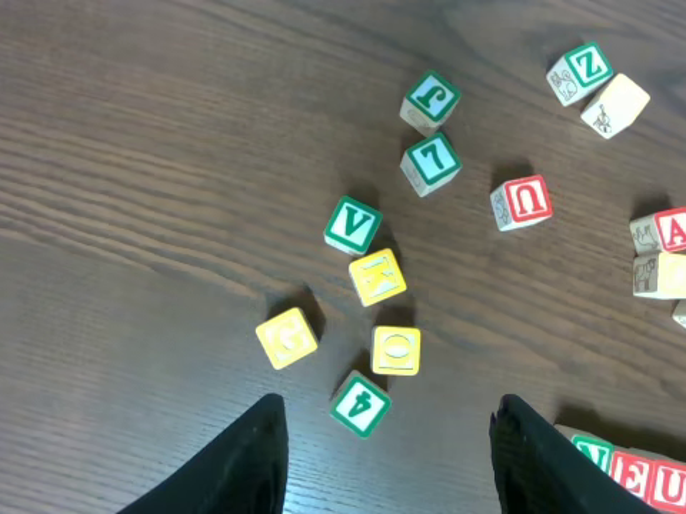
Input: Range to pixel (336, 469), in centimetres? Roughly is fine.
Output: Somewhere near 32 cm.
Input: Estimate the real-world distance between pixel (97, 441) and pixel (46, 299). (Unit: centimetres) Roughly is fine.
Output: Around 10 cm, point to point.
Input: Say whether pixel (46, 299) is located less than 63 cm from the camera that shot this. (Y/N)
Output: Y
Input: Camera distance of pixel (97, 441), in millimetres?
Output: It's roughly 318 mm from the lens.
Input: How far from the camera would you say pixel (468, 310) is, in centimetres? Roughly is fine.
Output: Somewhere near 33 cm.
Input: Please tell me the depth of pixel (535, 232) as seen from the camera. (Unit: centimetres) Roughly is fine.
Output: Close to 34 cm.
